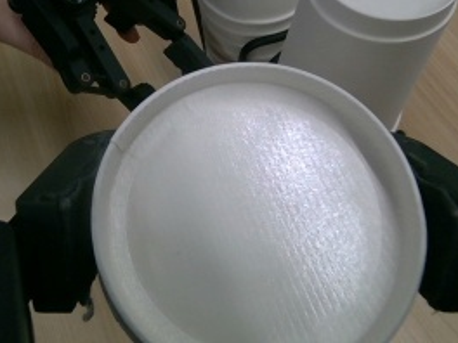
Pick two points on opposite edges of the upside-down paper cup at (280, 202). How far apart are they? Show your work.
Real size ≈ 6.3 cm
Edges: (92, 202), (420, 202)
Size in the image = 420 - 92 = 328 px
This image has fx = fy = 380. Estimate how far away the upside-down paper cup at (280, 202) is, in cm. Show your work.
Depth = focal length × real size / size in the image = 380 × 6.3 / 328 = 7.3 cm
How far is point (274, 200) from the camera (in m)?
0.07
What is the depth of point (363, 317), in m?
0.07
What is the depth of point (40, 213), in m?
0.07
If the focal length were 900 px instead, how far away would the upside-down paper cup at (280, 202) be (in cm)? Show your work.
Depth = focal length × real size / size in the image = 900 × 6.3 / 328 = 17.3 cm
